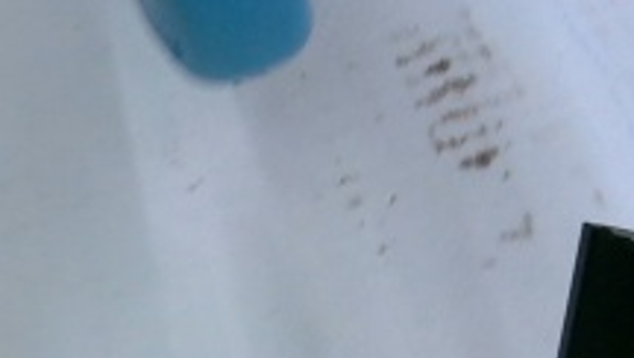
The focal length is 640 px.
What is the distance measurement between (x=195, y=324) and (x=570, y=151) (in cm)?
16.8

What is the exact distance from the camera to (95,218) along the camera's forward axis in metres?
0.265

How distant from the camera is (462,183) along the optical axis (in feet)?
0.907

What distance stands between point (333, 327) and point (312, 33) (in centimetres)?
13.3

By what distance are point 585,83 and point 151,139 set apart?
7.32 inches

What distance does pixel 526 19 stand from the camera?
0.997 ft

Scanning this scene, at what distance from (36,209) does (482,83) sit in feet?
0.661

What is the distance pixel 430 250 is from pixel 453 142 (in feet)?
0.159

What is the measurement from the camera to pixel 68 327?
0.248m

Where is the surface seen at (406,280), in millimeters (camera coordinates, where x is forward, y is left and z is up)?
(261, -34, -40)

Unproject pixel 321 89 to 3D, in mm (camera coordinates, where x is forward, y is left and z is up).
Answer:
(289, -1, 39)

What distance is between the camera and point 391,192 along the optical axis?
27.4cm

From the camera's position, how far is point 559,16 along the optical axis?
1.001 feet

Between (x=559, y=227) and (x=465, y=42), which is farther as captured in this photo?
(x=465, y=42)

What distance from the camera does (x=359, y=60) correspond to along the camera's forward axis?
0.968 ft

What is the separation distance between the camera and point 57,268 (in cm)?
25.6

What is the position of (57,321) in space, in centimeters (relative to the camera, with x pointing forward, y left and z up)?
(24.9, 10.8, -5.9)

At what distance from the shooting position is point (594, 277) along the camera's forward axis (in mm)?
102

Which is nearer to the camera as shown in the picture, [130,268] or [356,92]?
[130,268]

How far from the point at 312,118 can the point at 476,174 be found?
7.1cm
